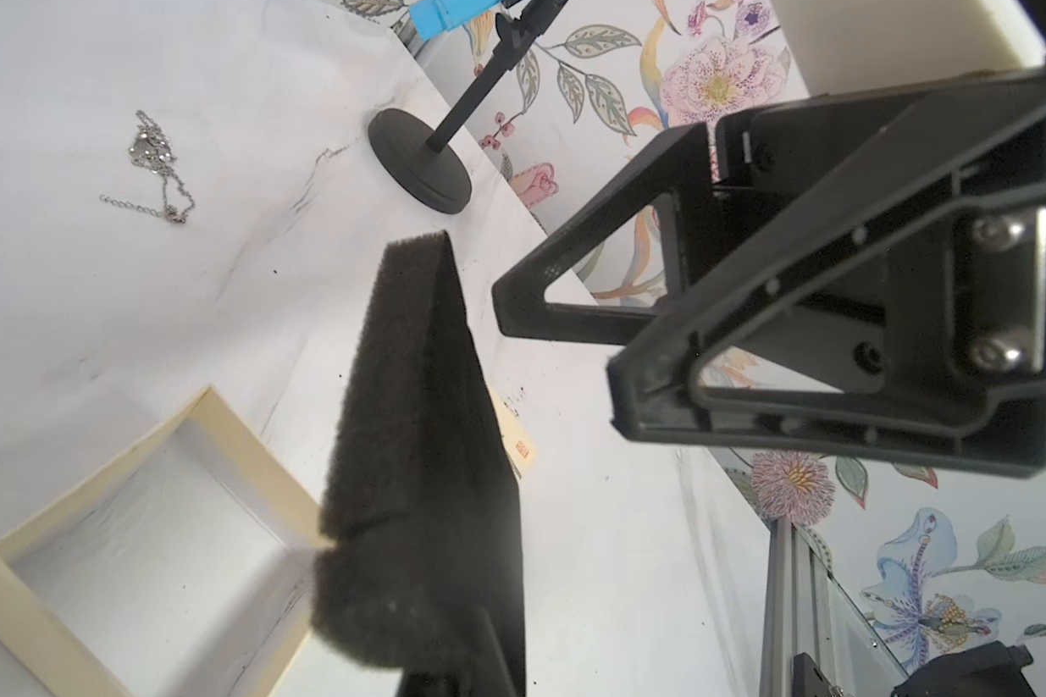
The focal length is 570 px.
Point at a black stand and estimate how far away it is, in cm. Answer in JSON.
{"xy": [410, 147], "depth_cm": 50.7}
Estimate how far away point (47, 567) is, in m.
0.177
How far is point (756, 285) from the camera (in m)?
0.095
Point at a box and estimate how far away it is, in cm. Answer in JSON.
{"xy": [145, 592], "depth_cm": 19.1}
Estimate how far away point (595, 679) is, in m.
0.307
